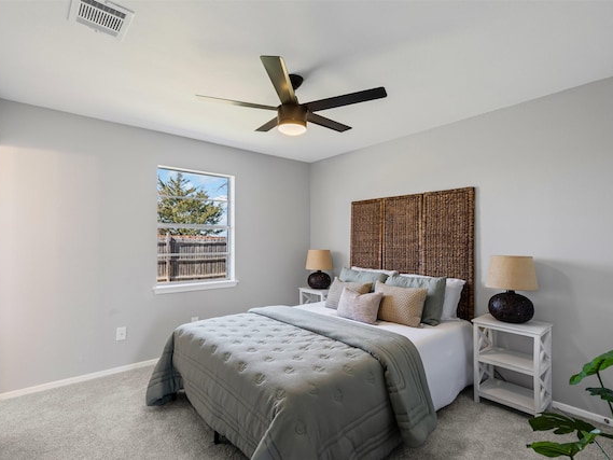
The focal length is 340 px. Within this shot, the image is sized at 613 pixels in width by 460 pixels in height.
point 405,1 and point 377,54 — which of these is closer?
point 405,1

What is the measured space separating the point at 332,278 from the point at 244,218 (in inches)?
58.0

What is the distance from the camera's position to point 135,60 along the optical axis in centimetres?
232

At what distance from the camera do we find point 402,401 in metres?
2.04

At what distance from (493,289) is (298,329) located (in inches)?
71.4

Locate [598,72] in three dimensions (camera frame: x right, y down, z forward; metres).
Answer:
(2.10, -1.13, 2.42)

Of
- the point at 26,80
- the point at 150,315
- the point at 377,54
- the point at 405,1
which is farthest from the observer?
the point at 150,315

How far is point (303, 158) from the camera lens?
16.1 ft

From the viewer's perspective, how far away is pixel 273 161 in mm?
4777

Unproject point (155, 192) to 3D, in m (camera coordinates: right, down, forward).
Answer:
(-1.65, -0.41, 3.76)

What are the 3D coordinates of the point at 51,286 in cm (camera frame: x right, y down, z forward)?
(-233, 51, 314)

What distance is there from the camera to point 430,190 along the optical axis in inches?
143

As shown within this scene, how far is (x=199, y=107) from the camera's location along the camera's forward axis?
3073mm

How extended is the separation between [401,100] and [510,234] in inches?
60.5

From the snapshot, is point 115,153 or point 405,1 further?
point 115,153

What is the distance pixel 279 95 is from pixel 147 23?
2.71ft

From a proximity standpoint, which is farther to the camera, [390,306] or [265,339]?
[390,306]

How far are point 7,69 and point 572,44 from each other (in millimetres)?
3801

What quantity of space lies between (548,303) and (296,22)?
112 inches

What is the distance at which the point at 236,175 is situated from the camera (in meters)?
4.41

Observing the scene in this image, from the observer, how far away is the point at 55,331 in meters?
3.15

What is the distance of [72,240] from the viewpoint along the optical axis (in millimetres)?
3252

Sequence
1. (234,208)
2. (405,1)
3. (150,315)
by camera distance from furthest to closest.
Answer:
1. (234,208)
2. (150,315)
3. (405,1)
